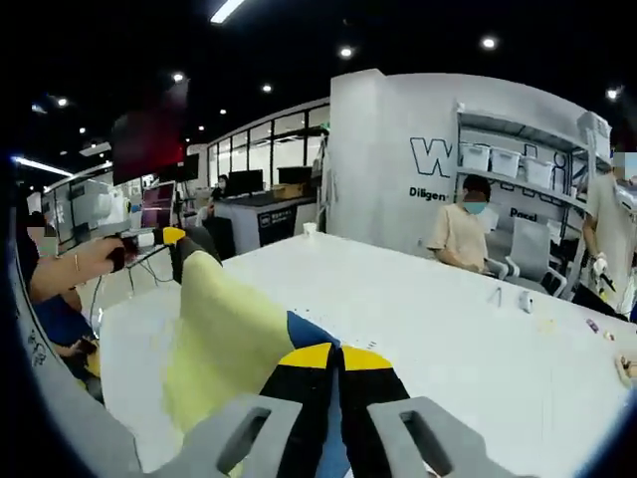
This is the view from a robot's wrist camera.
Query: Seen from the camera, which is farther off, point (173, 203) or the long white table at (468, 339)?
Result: point (173, 203)
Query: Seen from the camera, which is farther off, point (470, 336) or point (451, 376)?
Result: point (470, 336)
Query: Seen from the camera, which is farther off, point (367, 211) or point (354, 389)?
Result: point (367, 211)
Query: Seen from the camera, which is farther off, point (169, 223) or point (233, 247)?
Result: point (233, 247)
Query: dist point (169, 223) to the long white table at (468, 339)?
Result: approximately 110.8 cm
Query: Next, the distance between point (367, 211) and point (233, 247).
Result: approximately 185.9 cm
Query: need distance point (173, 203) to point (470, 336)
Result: approximately 113.2 cm
